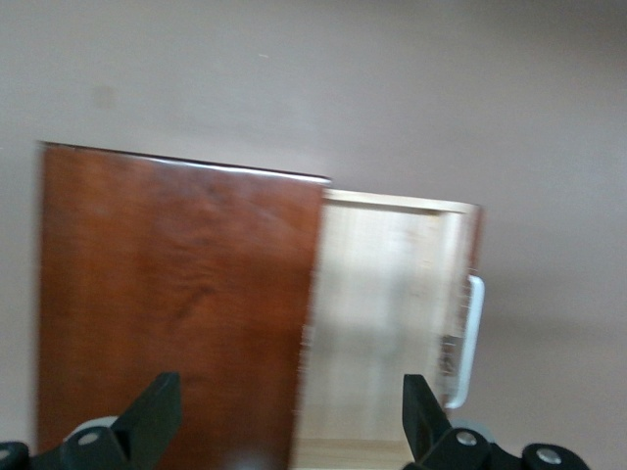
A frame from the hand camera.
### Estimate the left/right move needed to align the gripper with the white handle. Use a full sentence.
In the left-right direction, the white handle is displaced from the claw by 18.1 cm to the right.

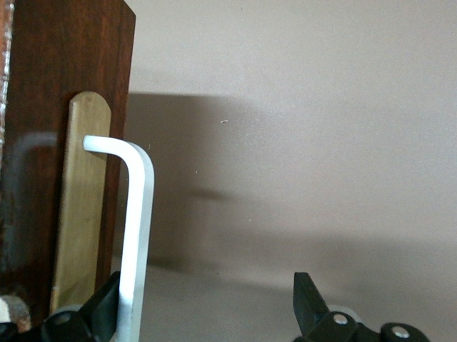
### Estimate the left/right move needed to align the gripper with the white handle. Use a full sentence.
In the left-right direction, the white handle is displaced from the claw by 3.3 cm to the left.

